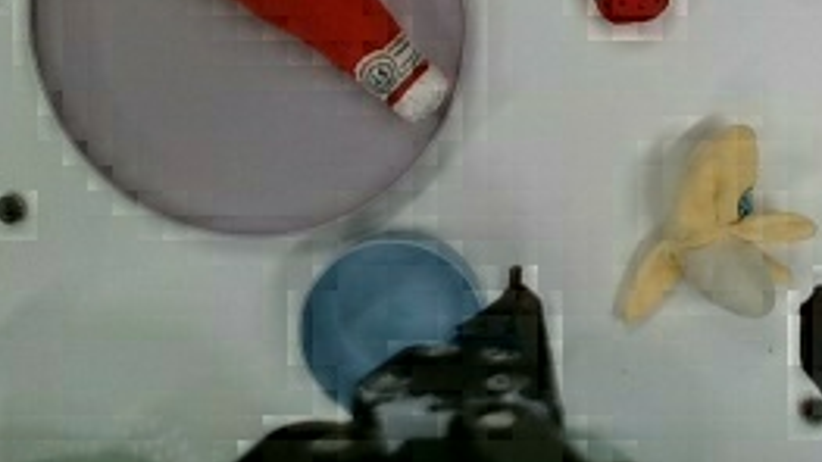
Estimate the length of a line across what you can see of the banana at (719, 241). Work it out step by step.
Real span ≈ 8.3 cm
Edges: (666, 213), (790, 279)
Apparent span = √((790 − 666)² + (279 − 213)²) = 140 px
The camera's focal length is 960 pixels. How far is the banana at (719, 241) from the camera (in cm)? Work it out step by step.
Depth = focal length × real span ÷ apparent span = 960 × 8.3 ÷ 140 = 56.9 cm
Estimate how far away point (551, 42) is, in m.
0.572
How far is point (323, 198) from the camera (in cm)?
56.2
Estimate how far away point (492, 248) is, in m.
0.568
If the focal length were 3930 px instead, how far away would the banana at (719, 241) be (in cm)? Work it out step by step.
Depth = focal length × real span ÷ apparent span = 3930 × 8.3 ÷ 140 = 233.0 cm
